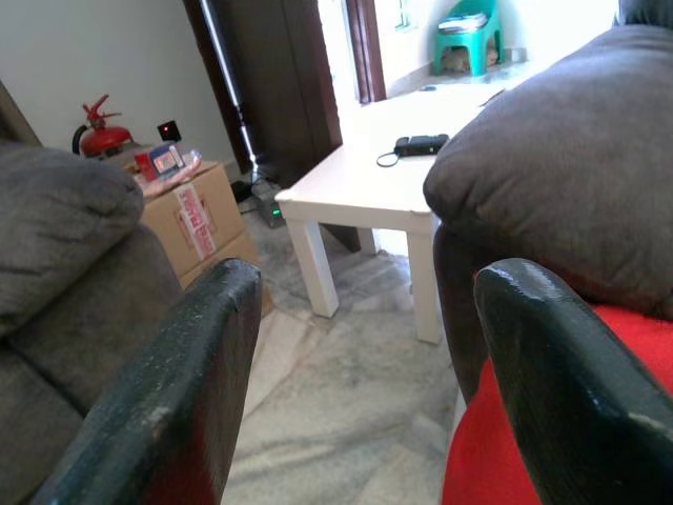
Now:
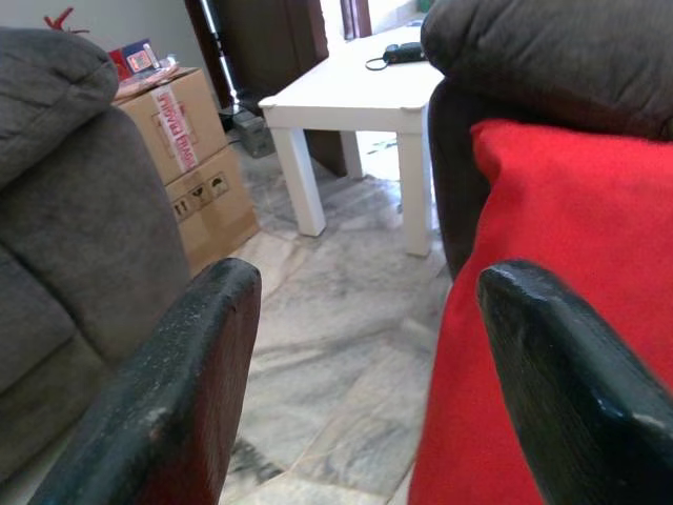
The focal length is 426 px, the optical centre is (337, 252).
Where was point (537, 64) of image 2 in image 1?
[532, 239]
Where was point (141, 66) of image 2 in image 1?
[166, 166]
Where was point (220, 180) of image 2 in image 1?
hidden
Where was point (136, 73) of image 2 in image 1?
[161, 173]
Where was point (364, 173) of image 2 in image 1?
[377, 248]
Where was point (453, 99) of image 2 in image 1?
[456, 243]
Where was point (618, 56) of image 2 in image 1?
[608, 243]
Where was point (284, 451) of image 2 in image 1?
out of view
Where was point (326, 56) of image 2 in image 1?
[340, 143]
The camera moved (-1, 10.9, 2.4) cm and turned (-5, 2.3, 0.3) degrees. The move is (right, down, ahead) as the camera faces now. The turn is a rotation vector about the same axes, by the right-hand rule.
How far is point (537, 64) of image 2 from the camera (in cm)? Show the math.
Same point in image 1: (532, 239)
Lens distortion: small
Corrected for the turn = (532, 239) rotated by (5, -2.3, -0.3) degrees = (513, 201)
Parallax in y = 201 - 64 = 137 px
Pixels from centre = 201 - 252 = -51 px
Depth = (focal length * move down - pixels from centre * move ahead) / parallax = (426 * 10.9 - (-51) * 2.4) / 137 = (4643.4 - (-122.4)) / 137 = 4765.8 / 137 = 34.8 cm
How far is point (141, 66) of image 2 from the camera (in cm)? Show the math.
Same point in image 1: (166, 166)
Lens distortion: small
Corrected for the turn = (166, 166) rotated by (5, -2.3, -0.3) degrees = (141, 126)
Parallax in y = 126 - 66 = 60 px
Pixels from centre = 126 - 252 = -126 px
Depth = (focal length * move down - pixels from centre * move ahead) / parallax = (426 * 10.9 - (-126) * 2.4) / 60 = (4643.4 - (-302.4)) / 60 = 4945.8 / 60 = 82.4 cm
